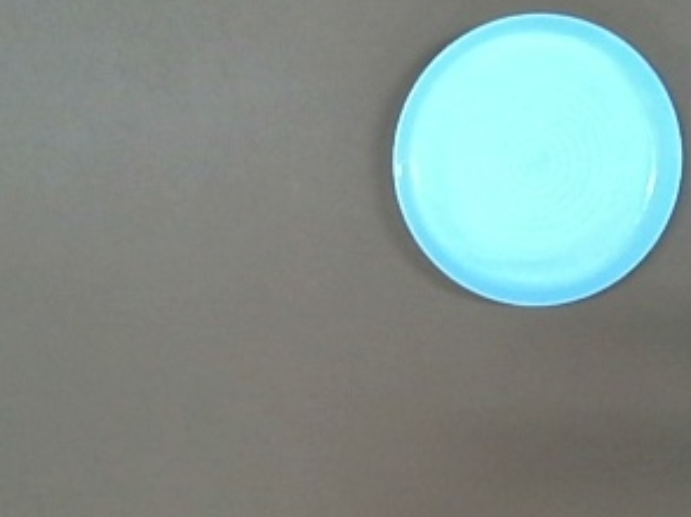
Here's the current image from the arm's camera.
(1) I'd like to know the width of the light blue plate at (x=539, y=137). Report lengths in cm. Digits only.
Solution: 18.8
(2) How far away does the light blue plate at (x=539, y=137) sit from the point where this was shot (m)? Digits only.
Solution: 0.597
